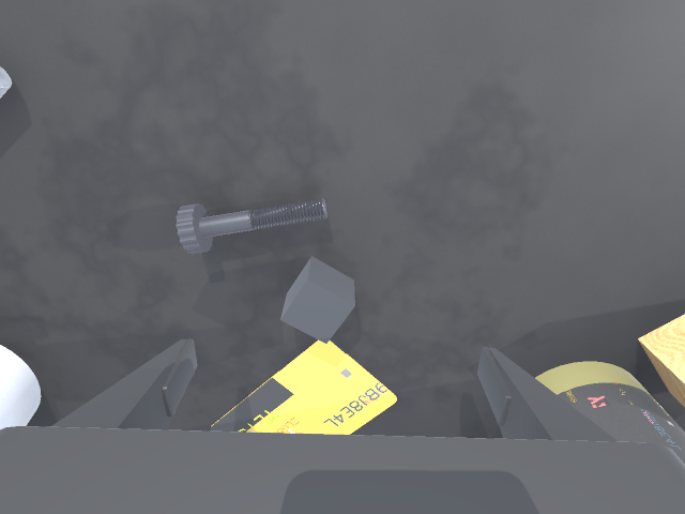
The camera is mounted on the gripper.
1. how far the card located at (311, 396) from the bolt located at (203, 227)
0.103 metres
2. What's the 3D distance the block located at (319, 300) to the spot at pixel (432, 286)?
0.054 metres
3. From the camera's point of view, is the card located at (311, 396) or the spot at pixel (604, 239) farther away?
the card located at (311, 396)
4. How far is the spot at pixel (27, 84) to the spot at pixel (431, 21)?
0.146 metres
5. Say how far the spot at pixel (605, 235) is from the spot at pixel (301, 225).
0.127 metres
6. Let me know the depth of the bolt located at (203, 227).
0.163 metres
7. how much deeper in the frame is the spot at pixel (605, 235) than the spot at pixel (27, 84)
0.023 metres
8. Compute the depth of the block located at (319, 300) in camera coordinates.
0.167 metres
